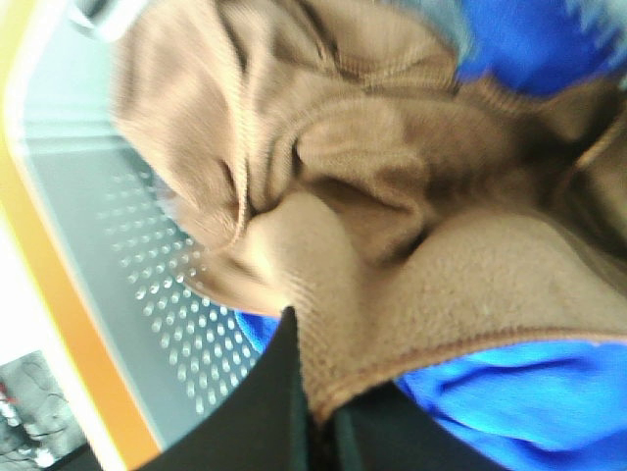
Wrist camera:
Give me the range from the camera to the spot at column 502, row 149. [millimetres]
The spot at column 502, row 149 appears at a camera distance of 249 millimetres.

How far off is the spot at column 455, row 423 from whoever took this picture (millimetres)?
From the viewpoint of this photo, the spot at column 455, row 423 is 274 millimetres away.

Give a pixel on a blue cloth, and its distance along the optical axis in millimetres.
column 508, row 392, 256 millimetres

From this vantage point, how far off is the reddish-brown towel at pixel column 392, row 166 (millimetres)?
The range from the camera to the reddish-brown towel at pixel column 392, row 166 is 255 millimetres.

